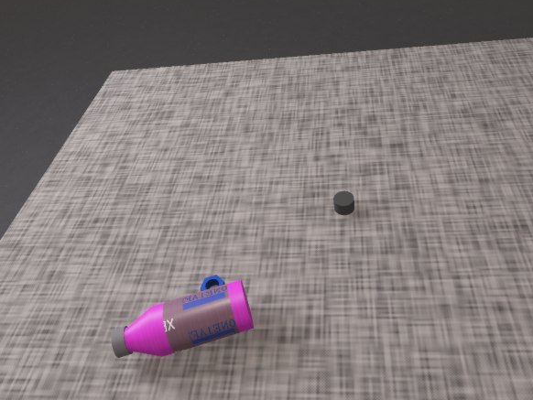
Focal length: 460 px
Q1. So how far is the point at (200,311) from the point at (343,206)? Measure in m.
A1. 0.232 m

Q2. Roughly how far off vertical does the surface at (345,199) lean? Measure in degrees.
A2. 89 degrees

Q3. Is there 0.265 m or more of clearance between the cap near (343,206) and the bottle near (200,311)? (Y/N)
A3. N

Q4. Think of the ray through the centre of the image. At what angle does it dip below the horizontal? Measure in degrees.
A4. 45 degrees

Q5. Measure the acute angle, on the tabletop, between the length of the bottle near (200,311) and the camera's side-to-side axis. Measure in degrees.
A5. 13 degrees

